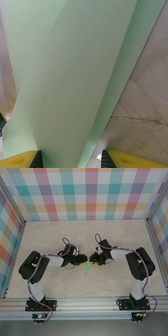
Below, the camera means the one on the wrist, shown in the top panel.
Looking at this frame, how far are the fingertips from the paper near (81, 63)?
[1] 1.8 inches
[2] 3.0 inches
[1]
